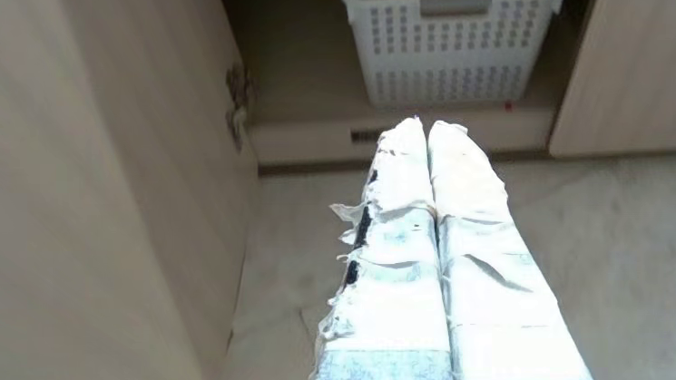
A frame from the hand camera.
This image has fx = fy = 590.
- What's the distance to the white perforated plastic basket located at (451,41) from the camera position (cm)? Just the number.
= 70.7
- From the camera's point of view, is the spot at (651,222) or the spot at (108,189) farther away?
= spot at (651,222)
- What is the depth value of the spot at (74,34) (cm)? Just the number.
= 40.5
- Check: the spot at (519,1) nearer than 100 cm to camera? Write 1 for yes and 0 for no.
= 1
